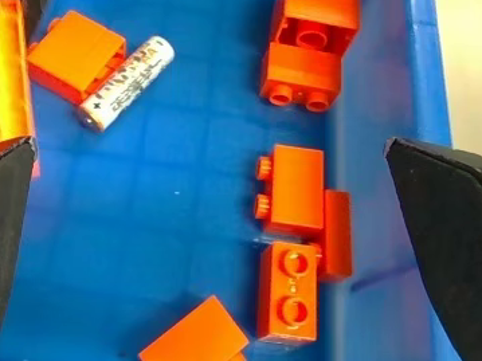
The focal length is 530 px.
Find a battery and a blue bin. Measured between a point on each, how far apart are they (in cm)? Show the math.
Battery: pixel (102, 108), depth ≈ 19.5 cm
Blue bin: pixel (140, 227), depth ≈ 19.0 cm
Difference across the image ≈ 4.5 cm
Depth difference = 19.5 - 19.0 = 0.5 cm
Distance = sqrt(difference across the image^2 + depth difference^2) = sqrt(4.5^2 + 0.5^2) = 4.5 cm
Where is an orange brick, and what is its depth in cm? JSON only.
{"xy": [203, 345], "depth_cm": 15.9}
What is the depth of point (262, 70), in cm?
21.9
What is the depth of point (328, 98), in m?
0.210
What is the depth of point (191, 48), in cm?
22.5
